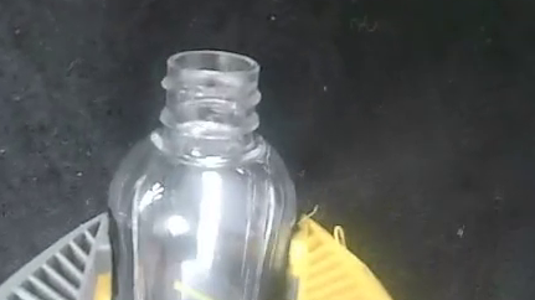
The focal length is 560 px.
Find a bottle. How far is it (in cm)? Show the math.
Location: (200, 196)
Endpoints: (114, 253), (286, 256)
Apparent size = sqrt((286 - 114)^2 + (256 - 253)^2) = 172 px
Physical size ≈ 3.6 cm
Distance from the camera = focal length * physical size / apparent size = 560 * 3.6 / 172 = 11.7 cm
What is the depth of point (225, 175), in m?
0.112
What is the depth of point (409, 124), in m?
0.136
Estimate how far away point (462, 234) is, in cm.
14.9
